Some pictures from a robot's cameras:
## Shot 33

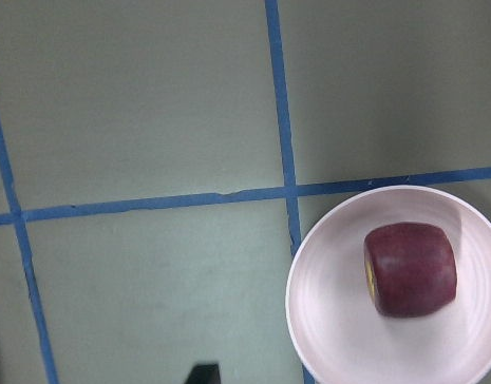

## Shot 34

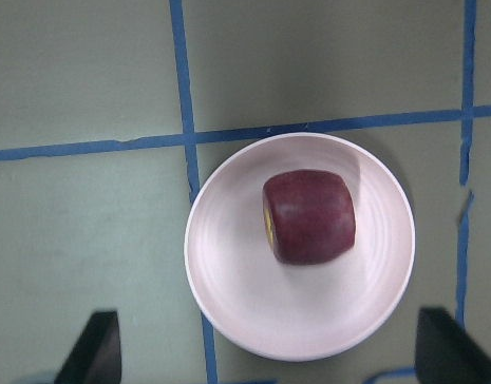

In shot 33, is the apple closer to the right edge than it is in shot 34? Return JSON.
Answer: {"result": "yes"}
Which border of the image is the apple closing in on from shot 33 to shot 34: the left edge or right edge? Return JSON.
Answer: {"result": "left edge"}
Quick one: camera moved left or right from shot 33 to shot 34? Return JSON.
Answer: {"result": "right"}
